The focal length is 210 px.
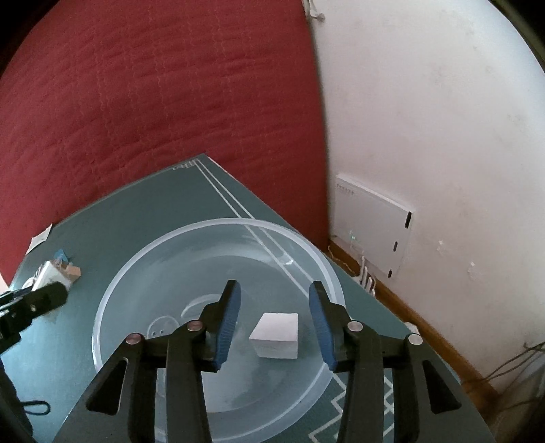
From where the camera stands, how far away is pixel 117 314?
15.4 centimetres

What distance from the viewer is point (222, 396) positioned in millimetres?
123

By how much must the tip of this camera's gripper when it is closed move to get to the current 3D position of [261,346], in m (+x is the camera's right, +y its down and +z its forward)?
(-0.008, 0.045, 0.002)

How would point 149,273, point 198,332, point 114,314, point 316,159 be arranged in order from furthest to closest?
1. point 316,159
2. point 149,273
3. point 114,314
4. point 198,332

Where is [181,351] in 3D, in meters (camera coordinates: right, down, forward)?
(-0.032, 0.042, 0.060)

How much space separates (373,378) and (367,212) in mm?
855

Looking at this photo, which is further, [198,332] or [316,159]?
[316,159]

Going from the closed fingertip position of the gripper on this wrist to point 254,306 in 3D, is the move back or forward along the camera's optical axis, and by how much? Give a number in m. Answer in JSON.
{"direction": "forward", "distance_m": 0.055}

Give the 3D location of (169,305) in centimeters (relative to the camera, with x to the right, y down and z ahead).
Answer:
(-10.6, 7.8, 19.1)

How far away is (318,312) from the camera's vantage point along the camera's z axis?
0.10 meters

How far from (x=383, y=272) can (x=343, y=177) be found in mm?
468

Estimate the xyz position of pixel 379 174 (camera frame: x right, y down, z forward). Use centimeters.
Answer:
(40.4, -20.8, 69.4)

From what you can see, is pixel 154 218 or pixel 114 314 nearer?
pixel 114 314

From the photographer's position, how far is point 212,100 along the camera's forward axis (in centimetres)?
56.0

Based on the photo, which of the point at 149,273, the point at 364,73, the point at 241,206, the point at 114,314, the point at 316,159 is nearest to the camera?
the point at 114,314

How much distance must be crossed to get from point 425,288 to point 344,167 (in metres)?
0.61

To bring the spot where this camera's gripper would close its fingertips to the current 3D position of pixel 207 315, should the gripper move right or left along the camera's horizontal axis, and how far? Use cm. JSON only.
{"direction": "left", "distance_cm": 2.9}

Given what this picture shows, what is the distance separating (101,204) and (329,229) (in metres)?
1.02

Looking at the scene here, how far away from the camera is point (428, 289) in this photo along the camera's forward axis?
64.4 centimetres

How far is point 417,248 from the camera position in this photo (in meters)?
0.65

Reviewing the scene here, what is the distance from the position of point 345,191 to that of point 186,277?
0.81m

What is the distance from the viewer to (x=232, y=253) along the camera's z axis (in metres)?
0.23

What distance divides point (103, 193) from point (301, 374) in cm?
72.6

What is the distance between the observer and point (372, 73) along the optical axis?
498mm

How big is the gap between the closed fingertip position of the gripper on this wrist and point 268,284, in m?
0.07

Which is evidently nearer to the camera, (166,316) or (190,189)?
(166,316)

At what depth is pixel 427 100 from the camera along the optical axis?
39.5 centimetres
